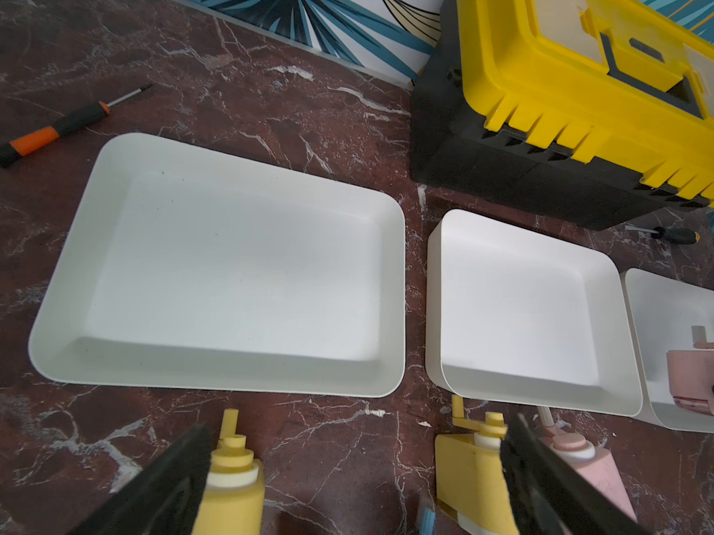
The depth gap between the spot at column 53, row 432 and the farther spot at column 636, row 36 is 0.08 meters.
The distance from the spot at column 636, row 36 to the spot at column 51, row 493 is 0.60 meters.
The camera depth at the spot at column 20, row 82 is 0.27 meters.
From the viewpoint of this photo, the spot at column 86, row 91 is 0.29 meters away.
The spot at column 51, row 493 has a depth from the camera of 0.20 meters.
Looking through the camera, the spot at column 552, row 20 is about 0.25 meters away.
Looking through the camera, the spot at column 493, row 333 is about 0.36 meters away.
